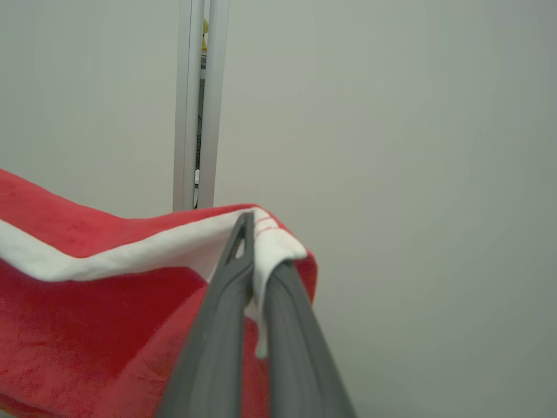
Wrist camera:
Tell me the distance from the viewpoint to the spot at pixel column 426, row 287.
It's 53.6 cm away.
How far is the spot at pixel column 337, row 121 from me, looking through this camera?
The spot at pixel column 337, row 121 sits about 47.7 cm away.
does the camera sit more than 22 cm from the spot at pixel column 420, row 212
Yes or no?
yes
